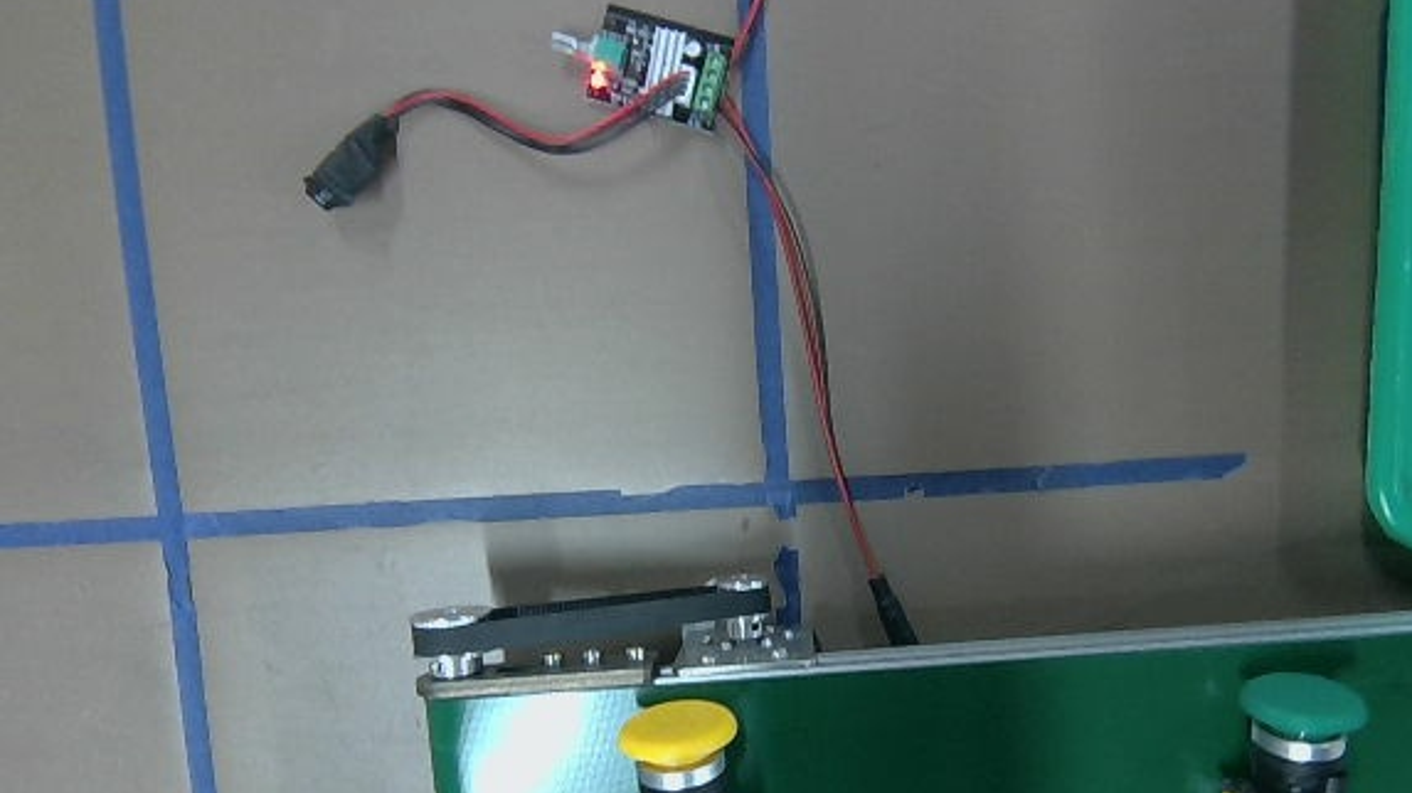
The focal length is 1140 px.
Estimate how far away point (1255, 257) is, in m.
0.45
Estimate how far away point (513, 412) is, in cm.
44.8
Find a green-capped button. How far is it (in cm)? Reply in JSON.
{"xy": [1312, 708], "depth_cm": 37.3}
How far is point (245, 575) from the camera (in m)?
0.45
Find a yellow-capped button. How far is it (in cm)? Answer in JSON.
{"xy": [681, 732], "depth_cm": 37.4}
